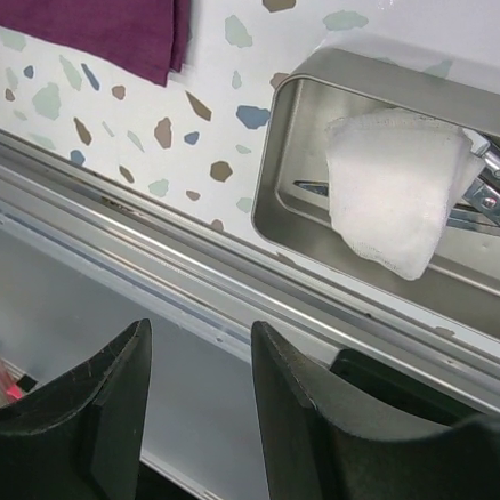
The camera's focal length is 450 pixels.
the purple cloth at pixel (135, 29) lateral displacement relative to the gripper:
0.032 metres left.
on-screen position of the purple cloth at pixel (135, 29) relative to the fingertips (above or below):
Above.
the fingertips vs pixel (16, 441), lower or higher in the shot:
Higher.
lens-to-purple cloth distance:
0.213 metres.
